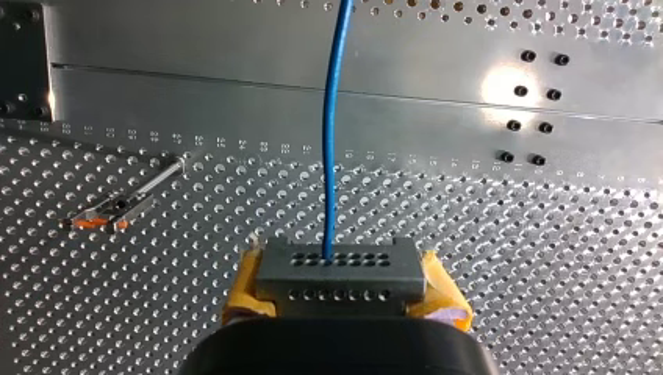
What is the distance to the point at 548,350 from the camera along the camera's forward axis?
1.670ft

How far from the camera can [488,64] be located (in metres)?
0.417

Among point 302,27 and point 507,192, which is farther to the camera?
point 507,192

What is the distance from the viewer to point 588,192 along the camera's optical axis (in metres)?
0.454

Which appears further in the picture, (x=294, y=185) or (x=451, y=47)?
(x=294, y=185)

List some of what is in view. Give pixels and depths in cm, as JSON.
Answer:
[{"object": "orange-tipped clip", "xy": [116, 210], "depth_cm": 31.1}]

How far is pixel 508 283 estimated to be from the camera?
483 millimetres

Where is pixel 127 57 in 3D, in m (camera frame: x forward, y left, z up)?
(0.412, 0.180, 0.125)

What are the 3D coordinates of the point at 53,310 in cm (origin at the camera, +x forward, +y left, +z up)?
(48.6, 28.8, -11.3)

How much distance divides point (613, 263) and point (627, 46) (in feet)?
0.690

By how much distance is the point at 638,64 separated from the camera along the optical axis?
41.8cm

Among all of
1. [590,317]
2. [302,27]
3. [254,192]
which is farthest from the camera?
[590,317]

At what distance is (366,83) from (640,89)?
24.6 centimetres

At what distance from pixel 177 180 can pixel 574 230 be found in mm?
389

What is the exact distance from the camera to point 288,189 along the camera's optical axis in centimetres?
45.0

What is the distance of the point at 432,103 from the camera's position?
1.400 feet

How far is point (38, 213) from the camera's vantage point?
1.490ft

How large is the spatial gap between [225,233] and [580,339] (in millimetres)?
389
